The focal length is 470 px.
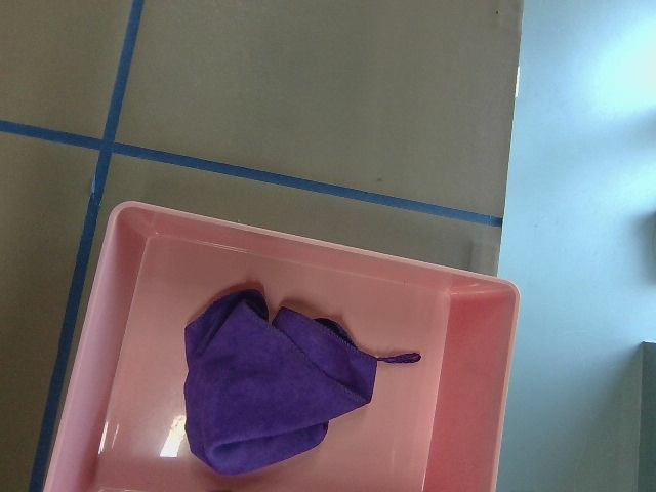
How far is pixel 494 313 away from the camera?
0.417 m

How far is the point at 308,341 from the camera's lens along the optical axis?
42.4 cm

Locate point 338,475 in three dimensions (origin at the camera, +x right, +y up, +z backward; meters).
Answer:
(0.009, -0.217, -0.445)

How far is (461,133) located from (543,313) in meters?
1.156

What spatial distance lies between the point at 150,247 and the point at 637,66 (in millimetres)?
1833

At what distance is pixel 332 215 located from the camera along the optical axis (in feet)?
1.550

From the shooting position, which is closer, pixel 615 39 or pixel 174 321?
pixel 174 321

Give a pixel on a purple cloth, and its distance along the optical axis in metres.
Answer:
[268, 394], 0.401 metres

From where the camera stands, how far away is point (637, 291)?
1.552 m

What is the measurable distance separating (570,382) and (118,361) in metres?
1.452

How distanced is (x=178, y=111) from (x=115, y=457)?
1.036ft

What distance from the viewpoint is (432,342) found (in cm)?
47.7

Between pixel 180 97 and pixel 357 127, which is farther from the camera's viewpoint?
pixel 357 127

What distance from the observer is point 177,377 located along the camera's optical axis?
0.424m

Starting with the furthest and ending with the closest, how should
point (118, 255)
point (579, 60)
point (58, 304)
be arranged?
point (579, 60), point (58, 304), point (118, 255)

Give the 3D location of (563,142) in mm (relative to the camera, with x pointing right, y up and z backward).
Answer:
(767, 333, -1554)

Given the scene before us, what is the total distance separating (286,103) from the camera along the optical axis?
1.552 feet

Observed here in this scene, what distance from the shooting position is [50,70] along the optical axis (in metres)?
0.429
